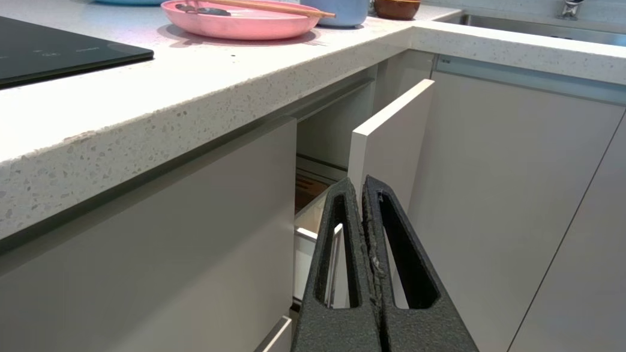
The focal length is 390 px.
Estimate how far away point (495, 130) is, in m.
0.704
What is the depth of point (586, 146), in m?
0.648
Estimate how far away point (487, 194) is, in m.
0.768
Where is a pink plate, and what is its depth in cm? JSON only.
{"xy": [252, 24], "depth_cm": 43.3}
